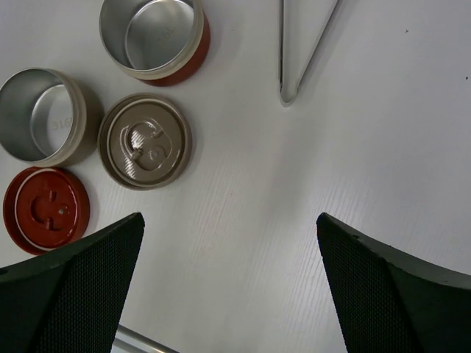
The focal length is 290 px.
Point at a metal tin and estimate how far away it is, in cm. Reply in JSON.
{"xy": [144, 135], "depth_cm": 35.4}
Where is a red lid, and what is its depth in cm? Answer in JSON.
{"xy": [46, 204], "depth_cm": 37.8}
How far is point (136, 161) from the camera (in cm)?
35.5
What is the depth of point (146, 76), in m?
0.310
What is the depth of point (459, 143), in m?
0.297
